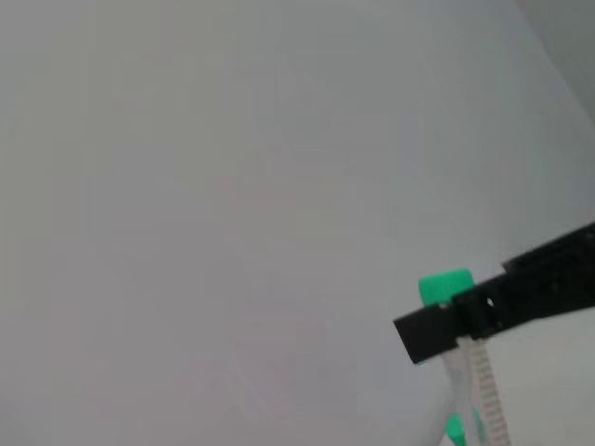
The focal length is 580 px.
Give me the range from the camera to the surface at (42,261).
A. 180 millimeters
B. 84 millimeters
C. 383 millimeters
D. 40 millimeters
C.
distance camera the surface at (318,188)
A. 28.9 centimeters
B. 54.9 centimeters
B.
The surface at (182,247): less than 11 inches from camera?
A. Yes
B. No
B.
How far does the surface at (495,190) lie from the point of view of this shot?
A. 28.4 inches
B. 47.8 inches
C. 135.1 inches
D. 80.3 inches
A.
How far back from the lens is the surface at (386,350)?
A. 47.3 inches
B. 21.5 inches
B.
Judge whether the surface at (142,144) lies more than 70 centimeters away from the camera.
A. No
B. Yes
A.
